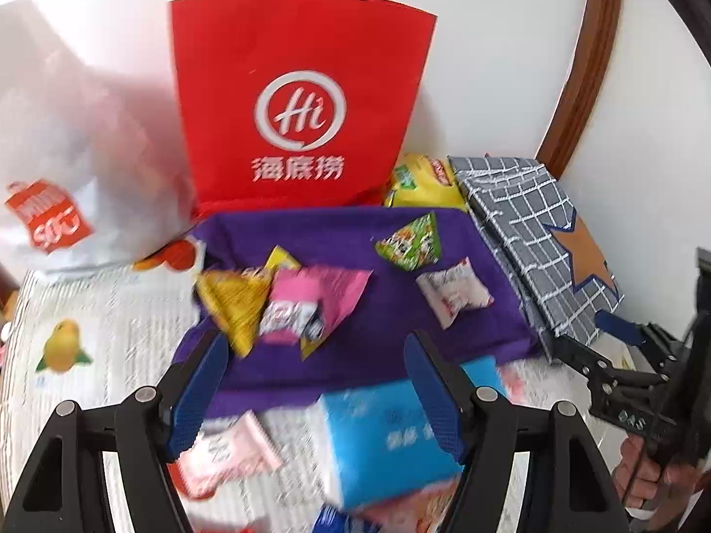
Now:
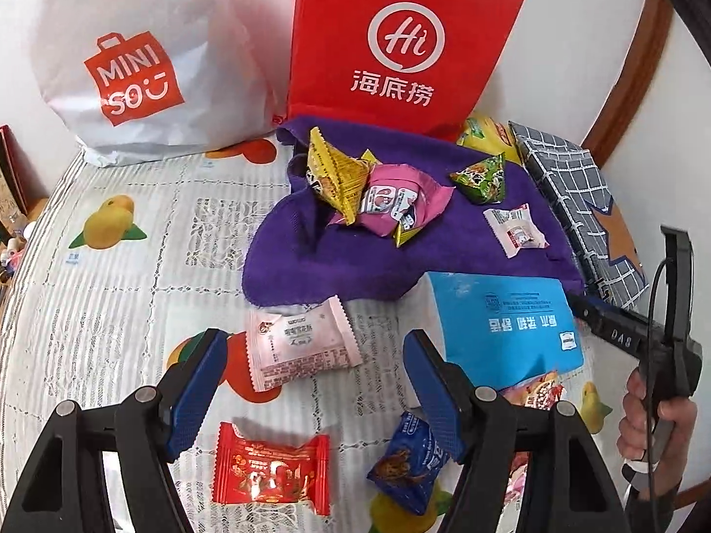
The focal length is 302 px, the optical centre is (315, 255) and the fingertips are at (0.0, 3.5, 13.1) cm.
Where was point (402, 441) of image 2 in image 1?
[323, 529]
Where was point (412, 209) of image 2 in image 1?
[314, 320]
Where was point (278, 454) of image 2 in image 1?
out of view
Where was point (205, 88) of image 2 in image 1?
[110, 215]
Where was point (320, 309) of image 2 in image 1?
[236, 426]
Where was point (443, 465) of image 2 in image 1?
out of view
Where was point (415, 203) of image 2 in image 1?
[316, 313]
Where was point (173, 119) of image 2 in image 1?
[92, 245]
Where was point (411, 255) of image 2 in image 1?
[323, 360]
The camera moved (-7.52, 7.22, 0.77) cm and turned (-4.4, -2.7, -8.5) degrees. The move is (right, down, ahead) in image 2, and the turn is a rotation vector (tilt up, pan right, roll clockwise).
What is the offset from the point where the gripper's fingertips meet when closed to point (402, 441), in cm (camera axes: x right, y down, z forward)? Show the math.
In image 1: (323, 529)
Lens distortion: too large to triangulate
Depth ≈ 16.7 cm
Right of the camera ≈ 5.8 cm
Down from the camera ≈ 12.4 cm
Offset = (right, down, depth) − fingertips = (5.8, 12.4, 16.7) − (0.0, 3.5, 13.1) = (5.8, 8.9, 3.6) cm
If I closed now, would that point be between the fingertips? no
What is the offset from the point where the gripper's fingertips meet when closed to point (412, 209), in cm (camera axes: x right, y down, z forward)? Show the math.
In image 1: (314, 320)
Lens distortion: small
Corrected for the turn = (314, 320) rotated by (4.4, 2.7, 8.5) degrees = (320, 296)
Disparity in x = 320 − 412 = -92 px
Pixels from centre = 320 − 315 = 5 px
Depth = (focal length × move right − pixels from centre × move ahead) / disparity = (302 × (-7.52) − 5 × 0.77) / (-92) = (-2271.04 − 3.85) / (-92) = -2274.89 / (-92) = 24.7 cm
Right of the camera ≈ 8.3 cm
Down from the camera ≈ -4.0 cm
Offset = (right, down, depth) − fingertips = (8.3, -4.0, 24.7) − (0.0, 3.5, 13.1) = (8.3, -7.5, 11.6) cm
If I closed now, would that point be between the fingertips? no
